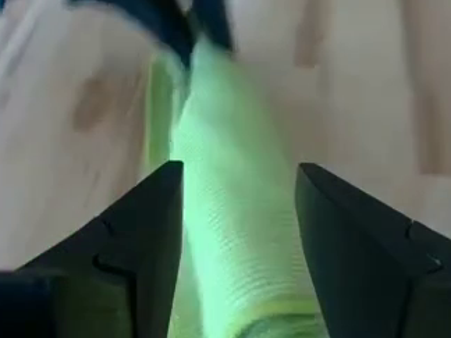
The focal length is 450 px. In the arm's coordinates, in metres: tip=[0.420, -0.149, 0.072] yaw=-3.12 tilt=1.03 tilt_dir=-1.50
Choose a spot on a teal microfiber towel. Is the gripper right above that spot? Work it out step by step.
Teal microfiber towel: at (256, 278)
Where the gripper would land: (251, 259)
Gap right in the picture ≈ 0.002 m
Gap up in the picture ≈ -0.006 m
Picture right, in the arm's axes = (cos(yaw), sin(yaw)) = (cos(-3.12), sin(-3.12)) = (-1.000, -0.022)
Picture up, in the arm's axes = (-sin(yaw), cos(yaw)) = (0.022, -1.000)
Move = gap right · picture right + gap up · picture up = 0.002 · (-1.000, -0.022) + (-0.006) · (0.022, -1.000) = (-0.002, 0.006) m
Target = tip + move = (0.420, -0.149) + (-0.002, 0.006) = (0.418, -0.143) m
Length of the move = √((-0.002)² + 0.006²) = 0.006 m
Lined up (within 0.02 m)? 0.006 < 0.02, so yes
